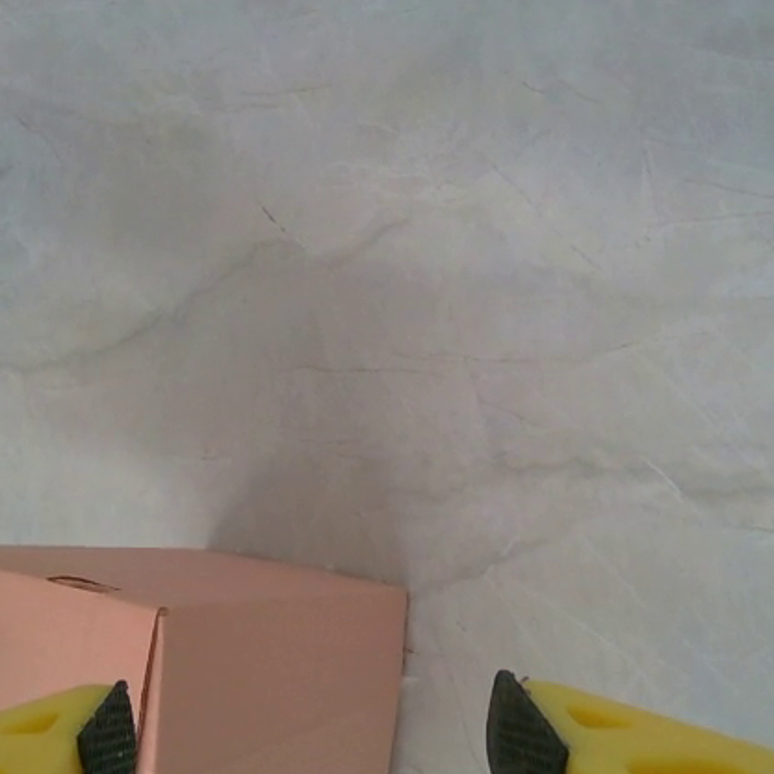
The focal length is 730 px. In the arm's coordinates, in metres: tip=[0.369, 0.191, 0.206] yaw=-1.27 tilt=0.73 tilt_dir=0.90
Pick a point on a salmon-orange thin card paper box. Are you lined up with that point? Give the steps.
Salmon-orange thin card paper box: pixel (260, 667)
Going straight down, the gripper lands at: (550, 598)
Offset right in the picture ≈ -0.058 m
Offset up in the picture ≈ -0.010 m
Picture right, in the arm's axes = (cos(yaw), sin(yaw)) = (cos(-1.27), sin(-1.27)) = (0.296, -0.955)
Picture up, in the arm's axes = (-sin(yaw), cos(yaw)) = (0.955, 0.296)
Move = offset right × picture right + offset up × picture up = -0.058 × (0.296, -0.955) + (-0.010) × (0.955, 0.296) = (-0.027, 0.052) m
Target = tip + move = (0.369, 0.191) + (-0.027, 0.052) = (0.342, 0.243) m
Distance to move = √((-0.027)² + 0.052²) = 0.059 m
Lined up (within 0.02 m)? 0.059 ≥ 0.02, so no
